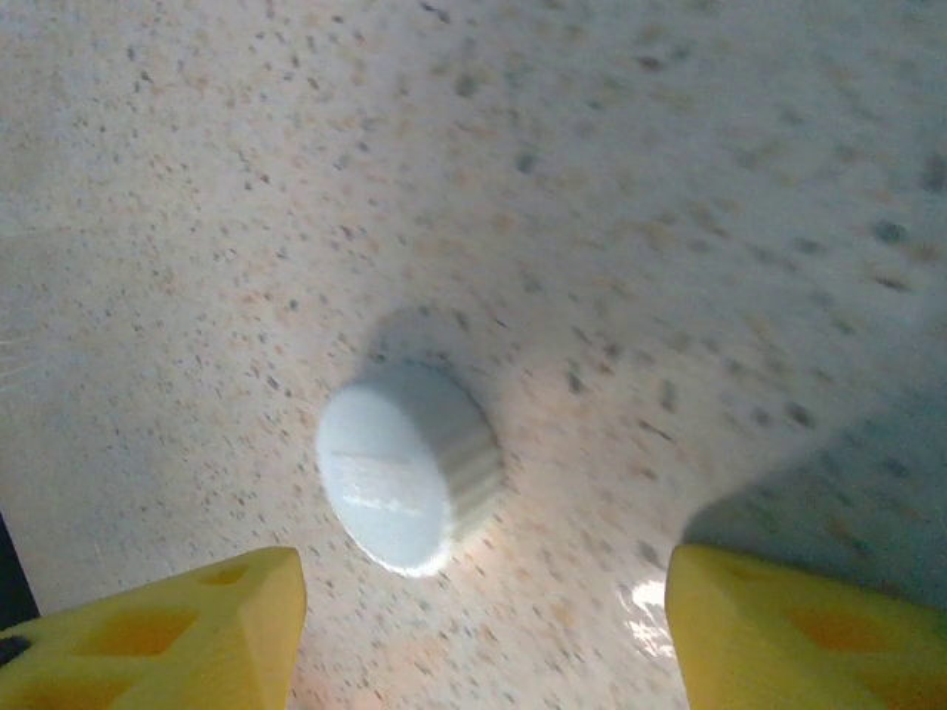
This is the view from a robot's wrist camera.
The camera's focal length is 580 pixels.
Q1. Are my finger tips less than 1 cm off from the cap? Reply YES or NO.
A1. NO.

